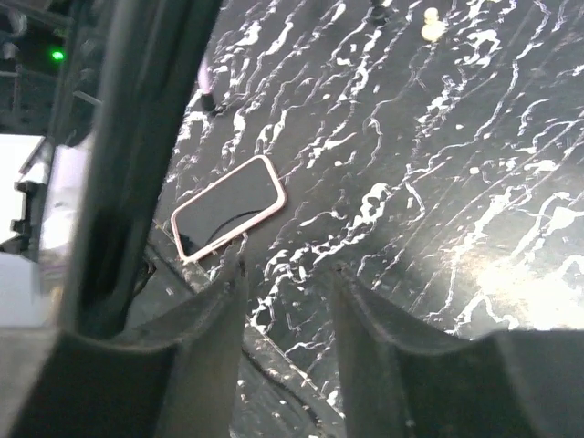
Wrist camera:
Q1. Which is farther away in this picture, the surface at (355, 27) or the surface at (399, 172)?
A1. the surface at (355, 27)

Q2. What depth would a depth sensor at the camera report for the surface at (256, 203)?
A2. 16.7 in

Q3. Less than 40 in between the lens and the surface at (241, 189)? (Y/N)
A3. Y

